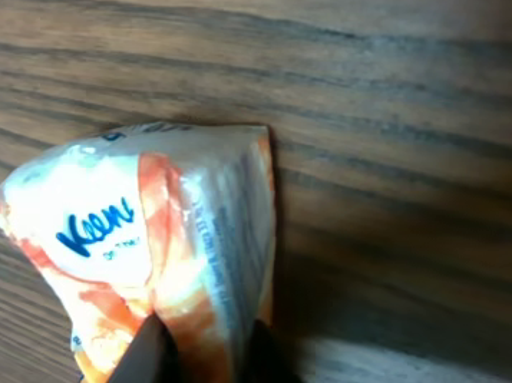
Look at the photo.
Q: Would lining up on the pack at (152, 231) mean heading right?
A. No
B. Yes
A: A
